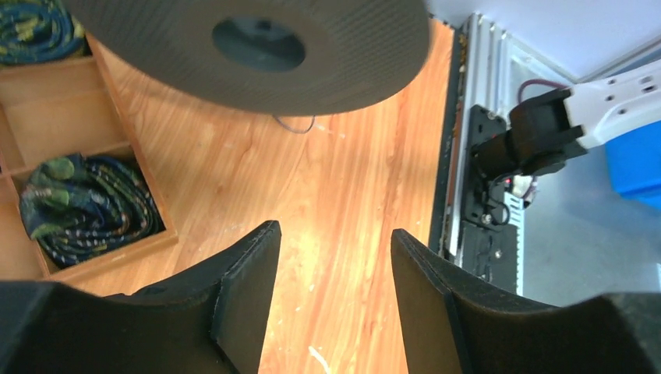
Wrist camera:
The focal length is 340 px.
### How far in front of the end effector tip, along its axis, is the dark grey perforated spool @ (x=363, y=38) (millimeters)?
About 98 mm.

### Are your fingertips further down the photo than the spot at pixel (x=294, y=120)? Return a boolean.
True.

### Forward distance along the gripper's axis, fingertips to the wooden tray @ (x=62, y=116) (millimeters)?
About 164 mm.

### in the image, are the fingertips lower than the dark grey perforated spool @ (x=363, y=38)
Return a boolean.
True.

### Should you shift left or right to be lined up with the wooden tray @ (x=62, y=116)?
Left.

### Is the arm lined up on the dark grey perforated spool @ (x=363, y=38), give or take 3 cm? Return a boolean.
False

